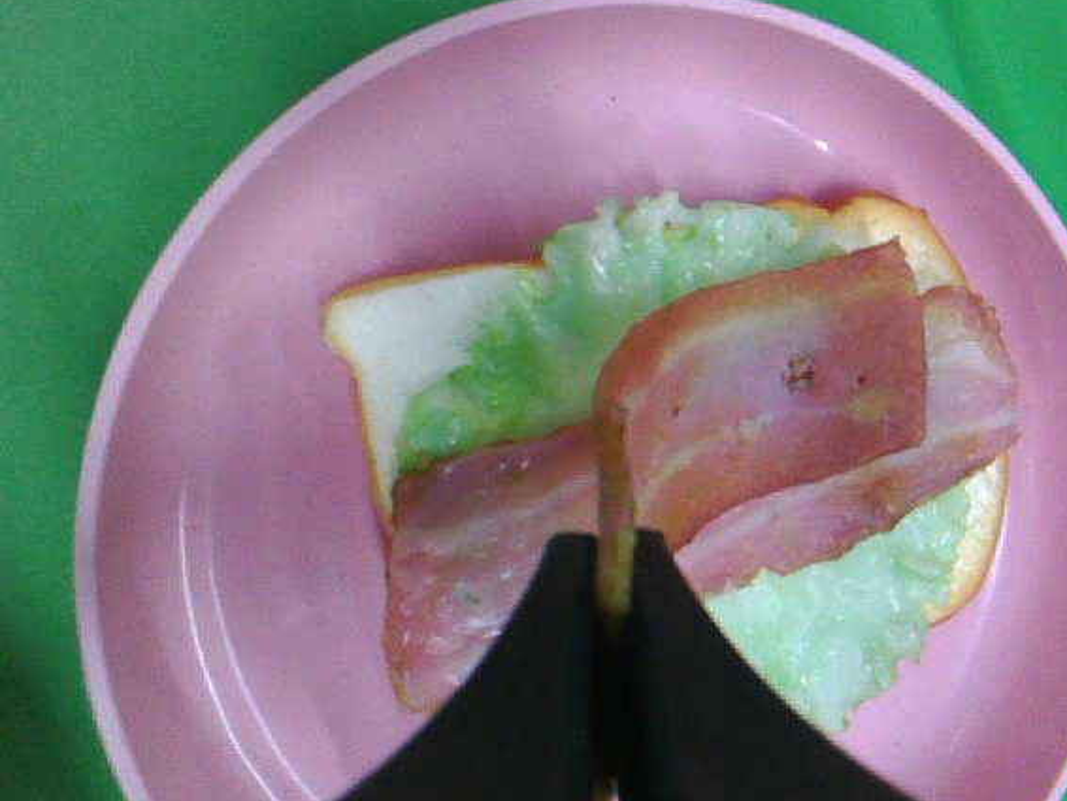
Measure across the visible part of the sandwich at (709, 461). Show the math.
True size ~ 13.4 cm
Endpoints: (369, 459), (1006, 464)
Apparent size = sqrt((1006 - 369)**2 + (464 - 459)**2) = 637 px
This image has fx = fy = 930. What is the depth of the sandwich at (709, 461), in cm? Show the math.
Depth = focal length * true size / apparent size = 930 * 13.4 / 637 = 19.6 cm
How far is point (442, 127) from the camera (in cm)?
18.2
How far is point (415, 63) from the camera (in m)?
0.167
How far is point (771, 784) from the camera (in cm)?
6.6
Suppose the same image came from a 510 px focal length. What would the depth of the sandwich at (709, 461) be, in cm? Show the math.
Depth = focal length * true size / apparent size = 510 * 13.4 / 637 = 10.7 cm
